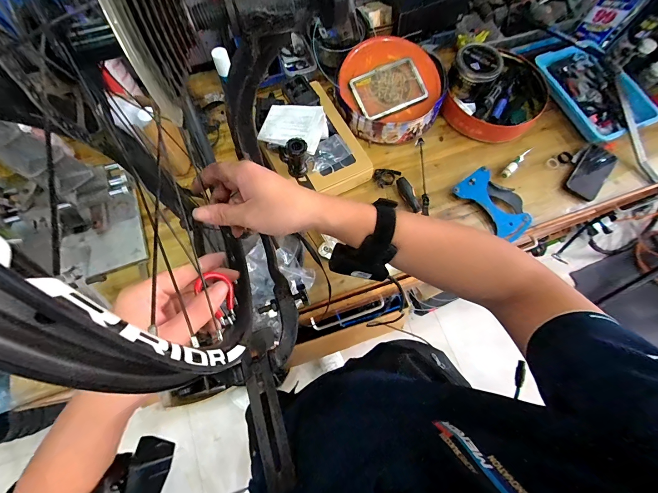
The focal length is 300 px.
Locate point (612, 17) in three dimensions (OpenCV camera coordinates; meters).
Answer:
(0.787, -0.636, 0.838)

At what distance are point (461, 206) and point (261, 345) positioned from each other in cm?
65.2

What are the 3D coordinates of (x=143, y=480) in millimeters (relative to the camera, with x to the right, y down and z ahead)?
(-142, 179, 231)

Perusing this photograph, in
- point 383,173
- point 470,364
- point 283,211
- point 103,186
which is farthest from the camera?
point 470,364

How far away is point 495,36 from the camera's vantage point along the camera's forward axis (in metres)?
0.898

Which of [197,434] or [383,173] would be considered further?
[197,434]

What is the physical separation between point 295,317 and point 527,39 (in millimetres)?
1046

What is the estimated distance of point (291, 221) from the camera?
0.973 ft

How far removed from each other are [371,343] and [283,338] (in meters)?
1.103

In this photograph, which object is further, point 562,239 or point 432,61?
point 562,239

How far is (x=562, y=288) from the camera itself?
30.1 cm

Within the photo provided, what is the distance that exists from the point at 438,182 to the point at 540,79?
0.454 metres

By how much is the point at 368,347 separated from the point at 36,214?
1201 millimetres

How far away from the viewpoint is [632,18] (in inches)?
31.90

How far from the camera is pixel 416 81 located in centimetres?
81.9

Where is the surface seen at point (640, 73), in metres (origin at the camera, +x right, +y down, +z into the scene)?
(0.940, -0.523, 0.911)

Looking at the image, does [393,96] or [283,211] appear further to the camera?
[393,96]

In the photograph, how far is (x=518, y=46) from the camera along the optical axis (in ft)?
2.876

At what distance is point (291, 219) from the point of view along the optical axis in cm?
29.6

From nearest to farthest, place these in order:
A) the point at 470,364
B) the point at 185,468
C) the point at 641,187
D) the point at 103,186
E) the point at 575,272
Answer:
the point at 103,186 → the point at 641,187 → the point at 185,468 → the point at 470,364 → the point at 575,272

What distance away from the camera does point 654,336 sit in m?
1.784

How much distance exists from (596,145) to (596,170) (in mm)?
75

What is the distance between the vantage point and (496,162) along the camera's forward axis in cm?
83.0
